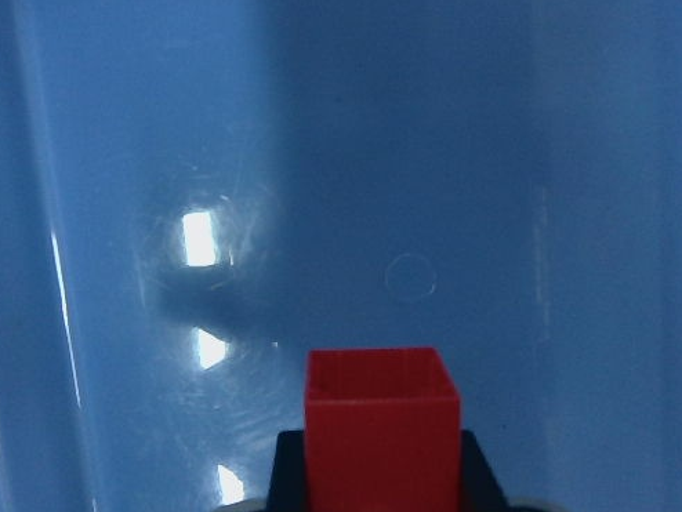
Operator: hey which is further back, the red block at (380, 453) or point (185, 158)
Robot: point (185, 158)
